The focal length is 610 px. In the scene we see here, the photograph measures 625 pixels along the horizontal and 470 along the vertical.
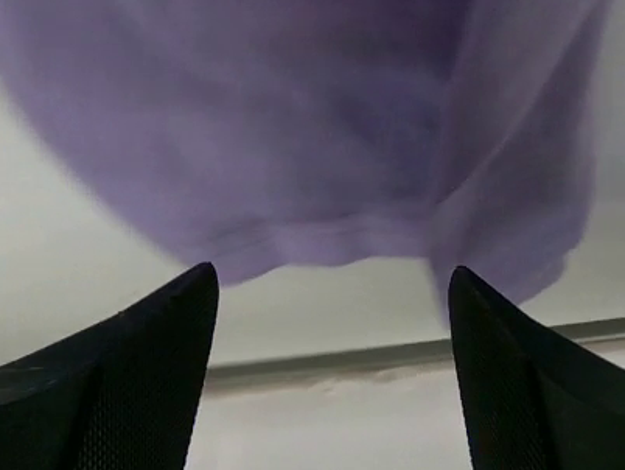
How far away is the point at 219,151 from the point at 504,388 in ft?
0.334

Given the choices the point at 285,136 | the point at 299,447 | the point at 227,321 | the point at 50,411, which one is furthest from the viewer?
the point at 299,447

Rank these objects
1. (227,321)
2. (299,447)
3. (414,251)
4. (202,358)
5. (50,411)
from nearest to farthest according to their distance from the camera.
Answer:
1. (50,411)
2. (202,358)
3. (414,251)
4. (227,321)
5. (299,447)

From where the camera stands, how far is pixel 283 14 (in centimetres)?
13.5

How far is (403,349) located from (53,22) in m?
0.168

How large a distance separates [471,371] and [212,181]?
3.60 inches

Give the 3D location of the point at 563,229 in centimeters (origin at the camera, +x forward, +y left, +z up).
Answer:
(18.7, -7.9, 0.2)

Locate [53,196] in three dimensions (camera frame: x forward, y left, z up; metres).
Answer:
(0.181, 0.074, 0.011)

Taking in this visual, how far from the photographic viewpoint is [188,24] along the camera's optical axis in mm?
137

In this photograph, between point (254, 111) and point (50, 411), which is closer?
point (50, 411)

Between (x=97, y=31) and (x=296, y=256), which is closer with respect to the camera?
(x=97, y=31)

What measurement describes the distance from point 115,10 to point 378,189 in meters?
0.083

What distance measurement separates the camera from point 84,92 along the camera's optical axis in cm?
15.2

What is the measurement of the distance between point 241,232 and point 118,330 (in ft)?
0.292

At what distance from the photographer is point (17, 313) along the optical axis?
0.226m

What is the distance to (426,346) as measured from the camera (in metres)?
0.240

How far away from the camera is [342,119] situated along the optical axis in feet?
0.512

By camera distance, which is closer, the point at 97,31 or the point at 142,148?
the point at 97,31

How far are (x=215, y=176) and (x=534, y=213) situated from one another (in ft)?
0.314

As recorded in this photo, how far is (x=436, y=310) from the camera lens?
222 mm

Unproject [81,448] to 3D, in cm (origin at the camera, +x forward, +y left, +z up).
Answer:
(8.1, 2.9, -2.7)

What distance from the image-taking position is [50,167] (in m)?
0.172

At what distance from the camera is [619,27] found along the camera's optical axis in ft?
0.440
